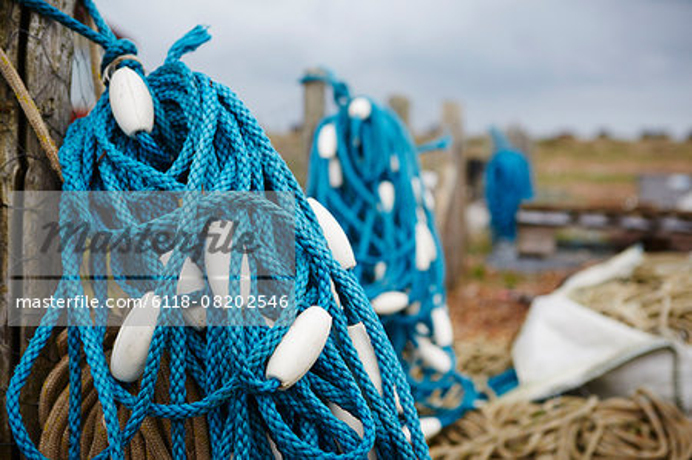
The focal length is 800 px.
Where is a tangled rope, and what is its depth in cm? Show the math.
Pixel: (391, 240)
Edges: (326, 71), (449, 422)
Span in pixels = √((449 - 326)² + (422 - 71)²) = 372 px
True span ≈ 81.9 cm
Depth = focal length × true span / span in pixels = 800 × 81.9 / 372 = 176.1 cm
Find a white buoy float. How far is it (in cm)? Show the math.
Pixel: (134, 340)
Edges: (120, 380), (153, 293)
Span in pixels = √((153 - 120)² + (380 - 293)²) = 93 px
True span ≈ 15.0 cm
Depth = focal length × true span / span in pixels = 800 × 15.0 / 93 = 129.0 cm
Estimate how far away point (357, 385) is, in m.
1.301
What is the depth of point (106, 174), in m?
1.328
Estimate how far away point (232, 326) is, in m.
1.273
